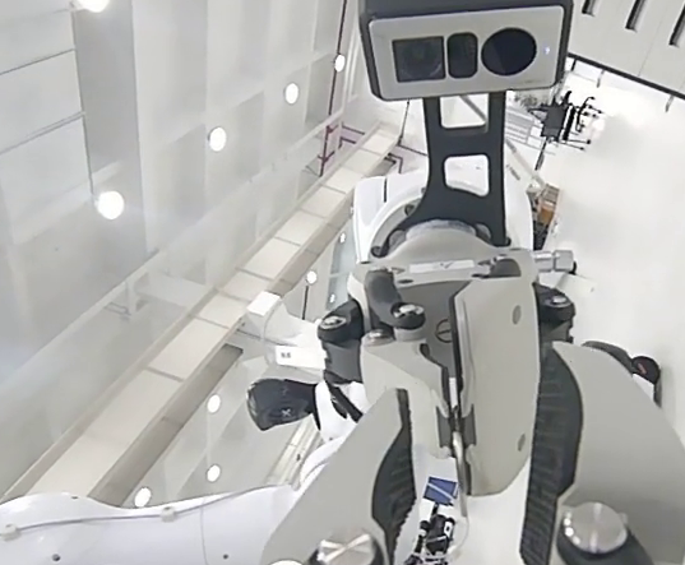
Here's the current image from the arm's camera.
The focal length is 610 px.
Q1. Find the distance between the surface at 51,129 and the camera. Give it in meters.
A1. 4.06 m.

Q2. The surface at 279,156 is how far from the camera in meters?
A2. 6.23 m.

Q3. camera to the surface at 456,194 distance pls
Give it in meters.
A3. 0.26 m.

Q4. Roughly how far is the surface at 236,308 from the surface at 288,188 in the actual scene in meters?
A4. 1.47 m.

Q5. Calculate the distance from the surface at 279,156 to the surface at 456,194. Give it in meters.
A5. 6.11 m.

